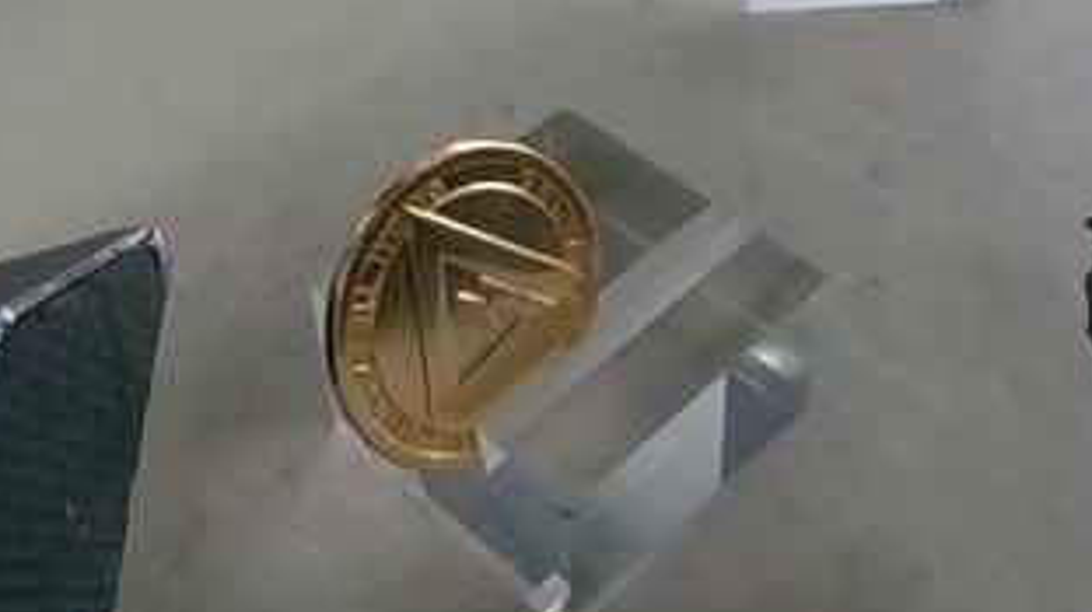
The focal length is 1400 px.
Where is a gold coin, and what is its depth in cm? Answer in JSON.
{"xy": [463, 292], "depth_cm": 11.0}
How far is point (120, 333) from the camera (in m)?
0.10
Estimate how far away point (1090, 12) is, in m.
0.17
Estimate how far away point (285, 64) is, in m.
0.17
